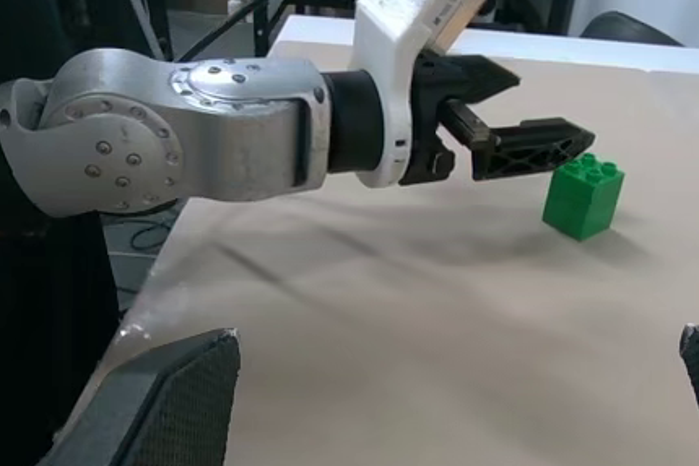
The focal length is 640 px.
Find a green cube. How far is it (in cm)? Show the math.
Location: (584, 189)
Endpoints: (571, 236), (594, 156)
Apparent size = sqrt((594 - 571)**2 + (236 - 156)**2) = 83 px
Physical size ~ 4.9 cm
Depth = focal length * physical size / apparent size = 640 * 4.9 / 83 = 37.8 cm
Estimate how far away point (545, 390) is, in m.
0.275
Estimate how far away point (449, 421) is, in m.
0.257
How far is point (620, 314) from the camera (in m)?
0.324
